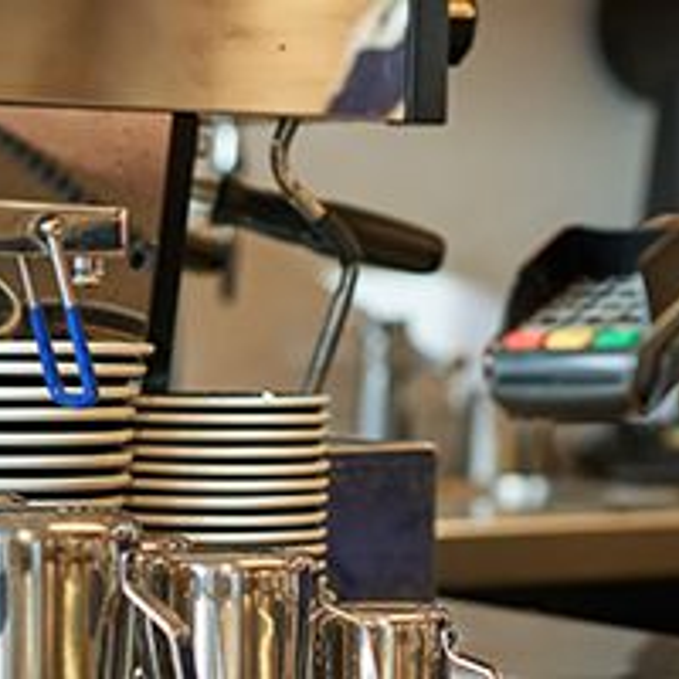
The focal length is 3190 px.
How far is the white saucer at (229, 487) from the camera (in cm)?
144.7
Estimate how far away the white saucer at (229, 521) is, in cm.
145.0
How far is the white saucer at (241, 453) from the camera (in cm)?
144.5
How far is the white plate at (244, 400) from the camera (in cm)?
147.0
